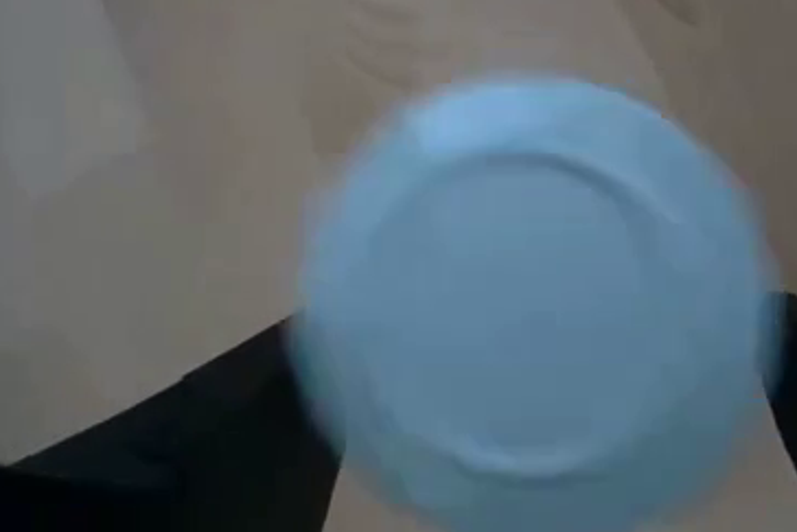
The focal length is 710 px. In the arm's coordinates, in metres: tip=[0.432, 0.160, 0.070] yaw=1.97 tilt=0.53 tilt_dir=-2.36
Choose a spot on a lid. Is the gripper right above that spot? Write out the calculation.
Lid: at (530, 307)
Where the gripper would land: (560, 319)
Error right in the image: about 0.000 m
Error up in the image: about 0.002 m
Image right, in the arm's axes = (cos(yaw), sin(yaw)) = (cos(1.97), sin(1.97)) = (-0.389, 0.921)
Image up, in the arm's axes = (-sin(yaw), cos(yaw)) = (-0.921, -0.389)
Move = error right * image right + error up * image up = 0.000 * (-0.389, 0.921) + 0.002 * (-0.921, -0.389) = (-0.002, -0.001) m
Goal = tip + move = (0.432, 0.160) + (-0.002, -0.001) = (0.430, 0.159) m
Length of the move = sqrt((-0.002)^2 + (-0.001)^2) = 0.002 m
Lined up (within 0.02 m)? 0.002 < 0.02, so yes
